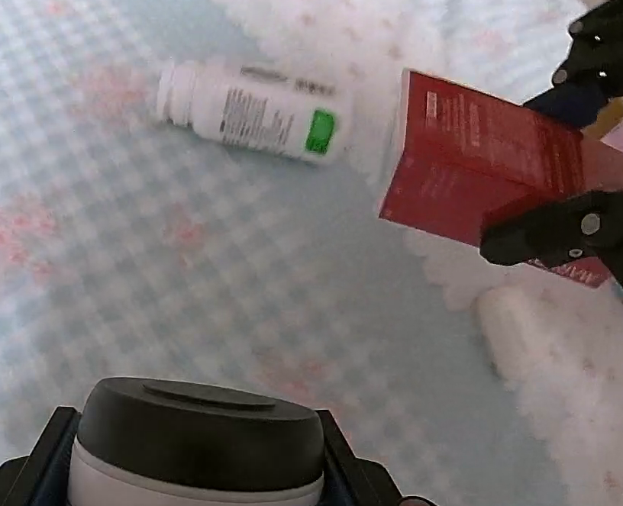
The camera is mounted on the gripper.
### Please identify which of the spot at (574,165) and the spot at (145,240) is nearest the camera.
the spot at (574,165)

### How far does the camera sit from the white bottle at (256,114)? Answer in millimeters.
265 millimetres

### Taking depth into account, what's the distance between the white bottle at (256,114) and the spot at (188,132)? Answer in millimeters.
46 millimetres

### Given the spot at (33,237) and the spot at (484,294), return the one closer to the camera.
the spot at (33,237)

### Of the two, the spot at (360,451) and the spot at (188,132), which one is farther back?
the spot at (188,132)

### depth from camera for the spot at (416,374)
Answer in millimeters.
264 millimetres

